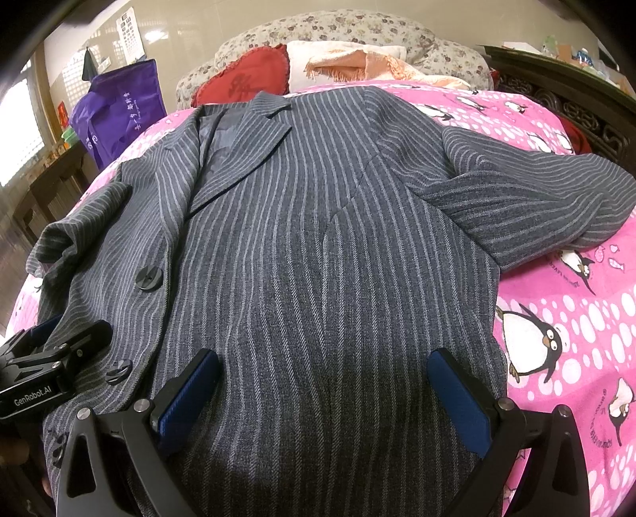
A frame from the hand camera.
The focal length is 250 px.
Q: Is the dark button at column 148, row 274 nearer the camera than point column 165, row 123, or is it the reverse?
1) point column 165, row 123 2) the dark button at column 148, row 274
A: 2
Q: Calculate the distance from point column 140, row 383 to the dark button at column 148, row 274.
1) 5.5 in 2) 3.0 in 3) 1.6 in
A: 2
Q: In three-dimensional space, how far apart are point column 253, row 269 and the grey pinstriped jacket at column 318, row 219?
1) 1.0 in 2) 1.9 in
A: 2
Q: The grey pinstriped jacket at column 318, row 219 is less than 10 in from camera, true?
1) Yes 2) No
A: 1
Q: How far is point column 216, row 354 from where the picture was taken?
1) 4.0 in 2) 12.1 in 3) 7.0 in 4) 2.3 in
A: 1
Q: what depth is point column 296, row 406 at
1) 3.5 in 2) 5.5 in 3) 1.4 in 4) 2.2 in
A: 1
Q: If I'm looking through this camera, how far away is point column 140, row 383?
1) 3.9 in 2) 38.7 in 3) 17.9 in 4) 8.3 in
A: 1
